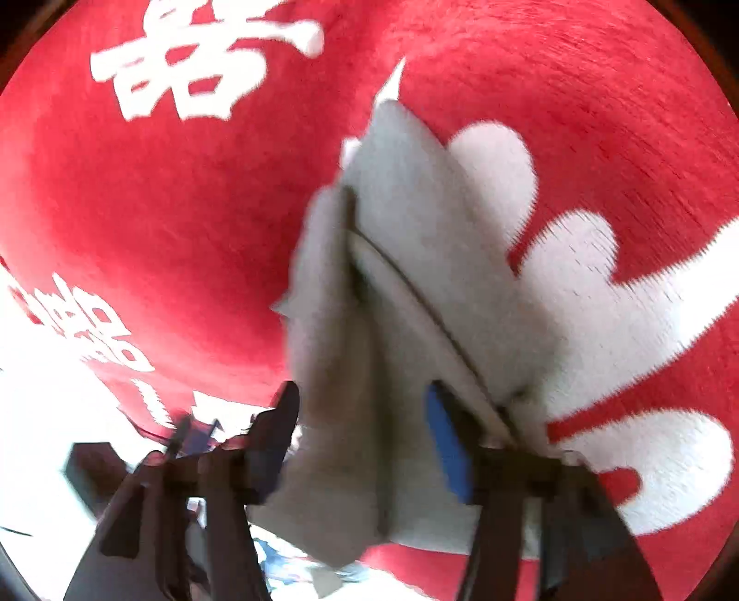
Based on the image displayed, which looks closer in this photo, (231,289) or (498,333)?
(498,333)

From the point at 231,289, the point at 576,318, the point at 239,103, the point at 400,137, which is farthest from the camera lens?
the point at 231,289

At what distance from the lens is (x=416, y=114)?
124 mm

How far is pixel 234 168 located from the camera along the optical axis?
20.2cm

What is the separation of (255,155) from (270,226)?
8.0 centimetres

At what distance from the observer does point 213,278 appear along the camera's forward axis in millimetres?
288

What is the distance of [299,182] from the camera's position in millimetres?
241

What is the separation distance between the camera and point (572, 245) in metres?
0.074

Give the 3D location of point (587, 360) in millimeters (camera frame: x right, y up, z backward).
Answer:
(75, -15, -73)

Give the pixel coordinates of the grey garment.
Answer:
(393, 301)

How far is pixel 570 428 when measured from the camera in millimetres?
78

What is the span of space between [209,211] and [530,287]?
25.8cm

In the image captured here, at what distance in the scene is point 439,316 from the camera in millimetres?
117

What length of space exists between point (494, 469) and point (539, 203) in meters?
0.090

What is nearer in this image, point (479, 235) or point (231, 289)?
point (479, 235)

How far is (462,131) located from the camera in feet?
0.341

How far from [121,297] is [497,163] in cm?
39.3

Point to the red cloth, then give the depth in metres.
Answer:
(161, 208), 0.204 metres

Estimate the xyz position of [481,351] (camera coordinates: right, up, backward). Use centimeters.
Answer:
(4.6, -1.4, -10.3)
